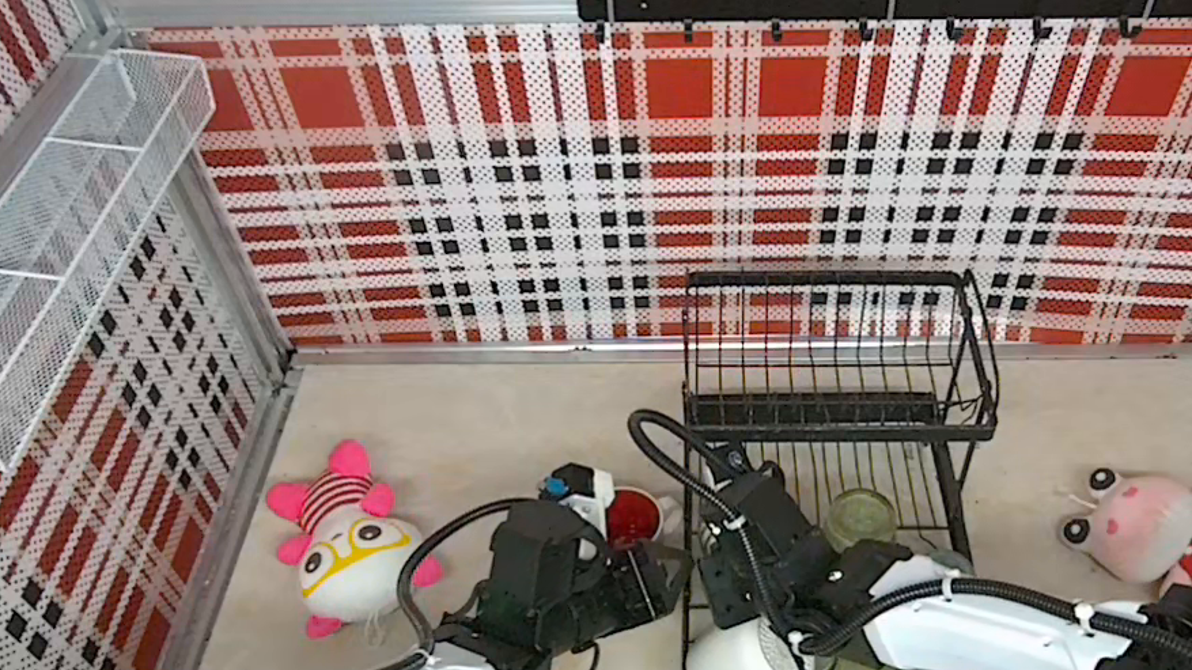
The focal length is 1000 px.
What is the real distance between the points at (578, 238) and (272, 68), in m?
0.36
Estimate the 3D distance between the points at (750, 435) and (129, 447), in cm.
62.1
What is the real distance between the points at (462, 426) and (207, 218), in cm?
35.2
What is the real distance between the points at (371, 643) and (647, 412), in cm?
41.7
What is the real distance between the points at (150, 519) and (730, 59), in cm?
74.9
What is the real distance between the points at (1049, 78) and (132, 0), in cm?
87.0
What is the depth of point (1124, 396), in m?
1.21
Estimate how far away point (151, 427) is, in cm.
101.8
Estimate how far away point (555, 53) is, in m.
0.98
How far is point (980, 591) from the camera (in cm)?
60.8
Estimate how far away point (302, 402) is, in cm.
121.0
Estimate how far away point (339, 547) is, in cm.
96.4
